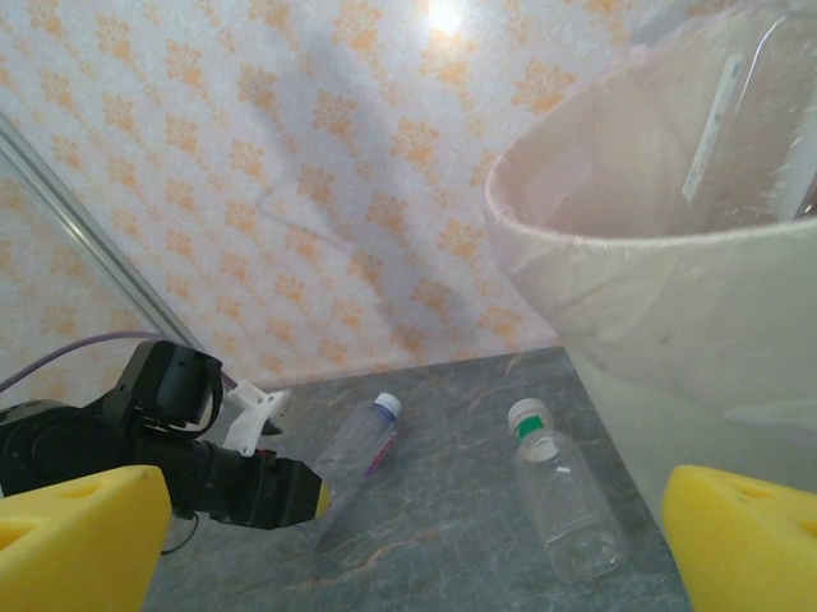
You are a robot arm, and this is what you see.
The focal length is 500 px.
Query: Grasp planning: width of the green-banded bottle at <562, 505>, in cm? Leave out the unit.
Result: 5.9
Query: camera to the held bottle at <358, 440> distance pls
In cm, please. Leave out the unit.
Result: 57.8
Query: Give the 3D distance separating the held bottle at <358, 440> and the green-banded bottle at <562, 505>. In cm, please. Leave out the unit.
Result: 26.7
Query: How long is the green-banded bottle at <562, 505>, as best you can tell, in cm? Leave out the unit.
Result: 16.3
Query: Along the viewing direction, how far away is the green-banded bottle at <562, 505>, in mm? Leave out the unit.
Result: 379
